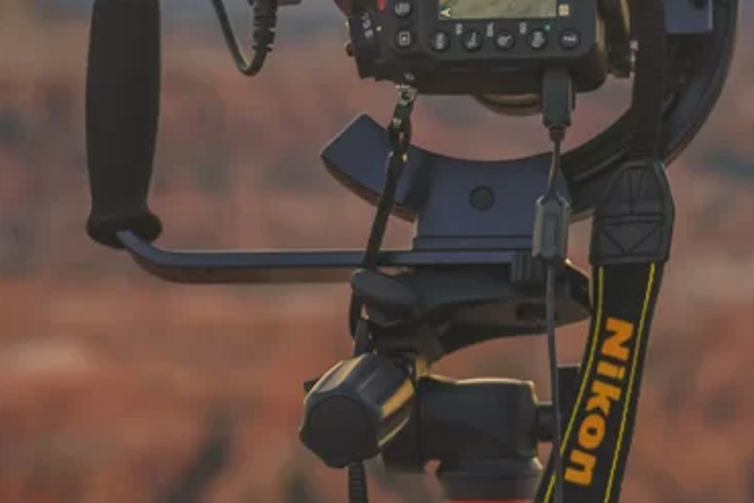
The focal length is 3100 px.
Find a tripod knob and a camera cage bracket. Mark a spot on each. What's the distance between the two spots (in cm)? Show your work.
Tripod knob: pixel (357, 410), depth: about 113.2 cm
Camera cage bracket: pixel (449, 182), depth: about 124.1 cm
Offset in the image plane: about 8.5 cm
Depth offset = 124.1 - 113.2 = 10.9 cm
Total distance = sqrt(offset in the image plane^2 + depth offset^2) = sqrt(8.5^2 + 10.9^2) = 13.8 cm
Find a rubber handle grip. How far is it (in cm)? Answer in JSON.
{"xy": [123, 78], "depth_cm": 127.1}
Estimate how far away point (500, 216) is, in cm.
123.1
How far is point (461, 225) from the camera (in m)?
1.232
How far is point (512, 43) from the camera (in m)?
1.170
